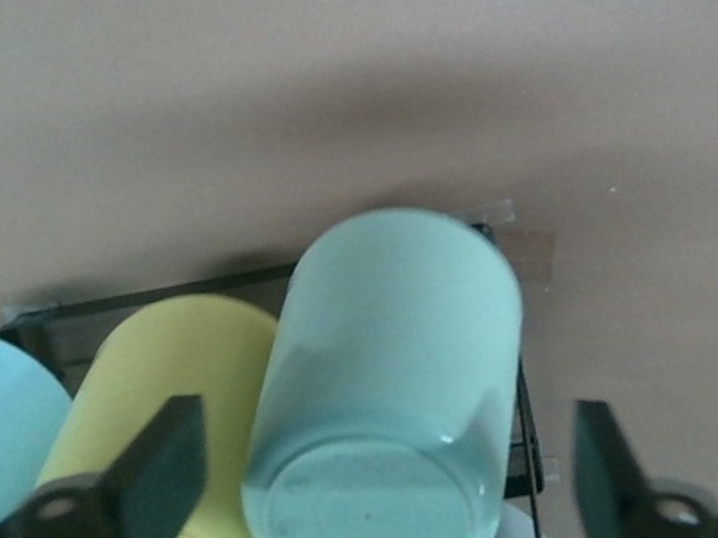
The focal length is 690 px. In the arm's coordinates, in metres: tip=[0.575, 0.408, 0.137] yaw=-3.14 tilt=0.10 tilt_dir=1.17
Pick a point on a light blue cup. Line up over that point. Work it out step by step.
Light blue cup: at (383, 424)
Where the gripper would land: (395, 421)
Offset right in the image ≈ -0.001 m
Offset up in the image ≈ 0.009 m
Image right, in the arm's axes = (cos(yaw), sin(yaw)) = (cos(-3.14), sin(-3.14)) = (-1.000, -0.002)
Image up, in the arm's axes = (-sin(yaw), cos(yaw)) = (0.002, -1.000)
Move = offset right × image right + offset up × image up = -0.001 × (-1.000, -0.002) + 0.009 × (0.002, -1.000) = (0.001, -0.009) m
New position = tip + move = (0.575, 0.408) + (0.001, -0.009) = (0.576, 0.399) m
Length of the move = √(0.001² + (-0.009)²) = 0.009 m
Lined up already (within 0.02 m)? 0.009 < 0.02, so yes
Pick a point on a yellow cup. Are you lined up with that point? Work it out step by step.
Yellow cup: at (196, 344)
Where the gripper would land: (395, 421)
Offset right in the image ≈ -0.059 m
Offset up in the image ≈ 0.005 m
Image right, in the arm's axes = (cos(yaw), sin(yaw)) = (cos(-3.14), sin(-3.14)) = (-1.000, -0.002)
Image up, in the arm's axes = (-sin(yaw), cos(yaw)) = (0.002, -1.000)
Move = offset right × image right + offset up × image up = -0.059 × (-1.000, -0.002) + 0.005 × (0.002, -1.000) = (0.059, -0.005) m
New position = tip + move = (0.575, 0.408) + (0.059, -0.005) = (0.634, 0.403) m
Length of the move = √(0.059² + (-0.005)²) = 0.059 m
Lined up (within 0.02 m)? 0.059 ≥ 0.02, so no
